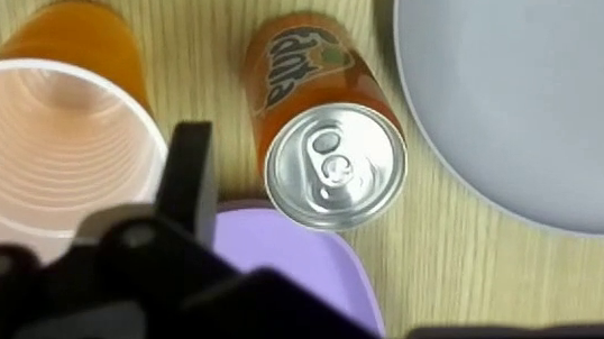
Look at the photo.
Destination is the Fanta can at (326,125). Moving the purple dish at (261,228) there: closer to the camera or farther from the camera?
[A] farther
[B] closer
B
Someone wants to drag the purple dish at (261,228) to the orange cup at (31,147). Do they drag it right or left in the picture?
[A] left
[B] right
A
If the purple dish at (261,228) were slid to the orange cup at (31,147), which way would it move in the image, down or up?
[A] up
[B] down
A
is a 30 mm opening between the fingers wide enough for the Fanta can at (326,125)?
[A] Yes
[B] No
B
